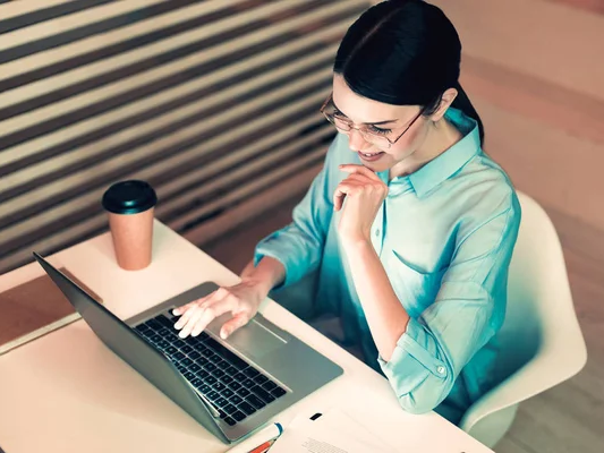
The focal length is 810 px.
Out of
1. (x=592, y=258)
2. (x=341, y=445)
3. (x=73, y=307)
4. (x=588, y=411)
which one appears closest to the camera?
(x=341, y=445)

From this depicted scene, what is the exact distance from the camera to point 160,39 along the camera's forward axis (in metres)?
2.41

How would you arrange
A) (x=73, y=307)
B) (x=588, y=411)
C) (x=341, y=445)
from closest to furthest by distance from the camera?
1. (x=341, y=445)
2. (x=73, y=307)
3. (x=588, y=411)

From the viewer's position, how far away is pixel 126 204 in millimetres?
1496

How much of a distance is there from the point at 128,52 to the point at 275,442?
1456mm

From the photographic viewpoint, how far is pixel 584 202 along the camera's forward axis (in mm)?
3182

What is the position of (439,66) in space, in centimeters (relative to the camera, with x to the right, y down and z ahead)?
(23, -26, 133)

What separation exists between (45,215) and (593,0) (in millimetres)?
2301

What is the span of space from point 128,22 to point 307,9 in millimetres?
853

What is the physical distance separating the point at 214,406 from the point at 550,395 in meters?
1.44

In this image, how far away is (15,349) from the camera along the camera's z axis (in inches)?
54.7

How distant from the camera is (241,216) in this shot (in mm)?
3045

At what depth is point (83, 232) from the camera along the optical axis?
2471 millimetres

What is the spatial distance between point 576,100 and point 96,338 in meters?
2.52

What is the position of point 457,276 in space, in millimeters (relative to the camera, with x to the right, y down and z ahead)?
(262, 85, 1362)

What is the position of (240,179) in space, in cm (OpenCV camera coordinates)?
(-22, -17, 295)

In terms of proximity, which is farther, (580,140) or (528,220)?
(580,140)

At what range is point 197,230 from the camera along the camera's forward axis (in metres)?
2.90

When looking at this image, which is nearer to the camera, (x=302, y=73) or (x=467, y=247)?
(x=467, y=247)

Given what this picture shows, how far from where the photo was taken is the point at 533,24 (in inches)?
132

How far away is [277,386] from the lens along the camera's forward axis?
1317mm

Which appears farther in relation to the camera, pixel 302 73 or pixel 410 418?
pixel 302 73

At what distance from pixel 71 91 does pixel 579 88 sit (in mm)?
2096
